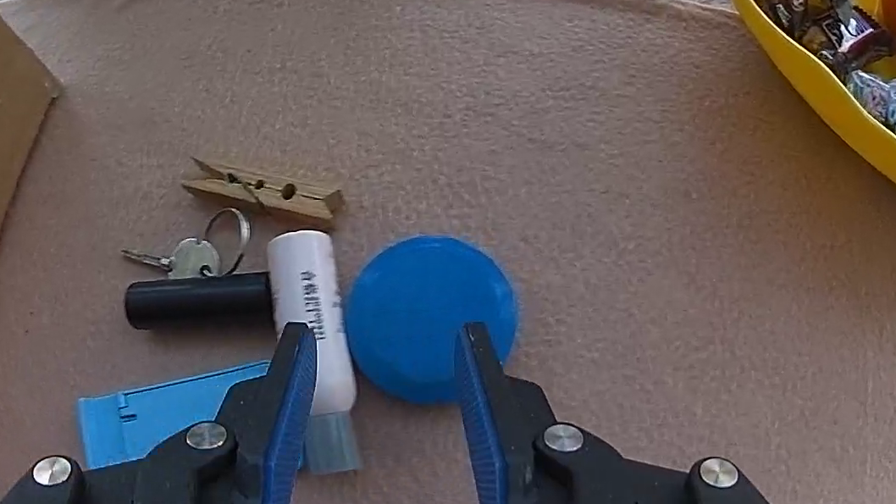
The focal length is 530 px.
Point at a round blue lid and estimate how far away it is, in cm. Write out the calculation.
Pixel: (421, 289)
Edge pixels: (361, 370), (496, 264)
Span in pixels = √((496 - 361)² + (370 - 264)²) = 172 px
Real span ≈ 4.9 cm
Depth = focal length · real span / span in pixels = 530 · 4.9 / 172 = 15.1 cm
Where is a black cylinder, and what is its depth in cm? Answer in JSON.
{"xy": [200, 296], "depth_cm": 15.5}
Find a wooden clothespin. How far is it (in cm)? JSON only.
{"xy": [251, 190], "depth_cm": 17.1}
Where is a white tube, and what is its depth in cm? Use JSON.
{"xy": [303, 278], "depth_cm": 14.8}
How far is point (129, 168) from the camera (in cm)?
19.6
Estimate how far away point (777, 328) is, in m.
0.138
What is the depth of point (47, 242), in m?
0.187
